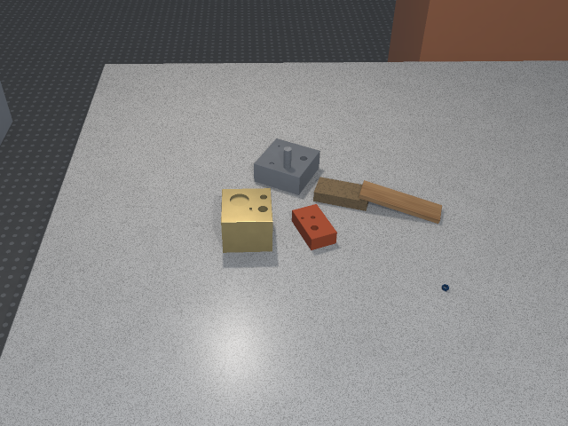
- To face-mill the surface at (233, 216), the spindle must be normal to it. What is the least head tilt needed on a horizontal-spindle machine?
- 89°
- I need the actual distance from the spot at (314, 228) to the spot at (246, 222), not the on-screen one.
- 125 millimeters
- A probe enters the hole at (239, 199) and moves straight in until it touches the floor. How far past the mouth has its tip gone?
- 5 millimeters
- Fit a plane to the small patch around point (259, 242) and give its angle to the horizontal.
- 90°
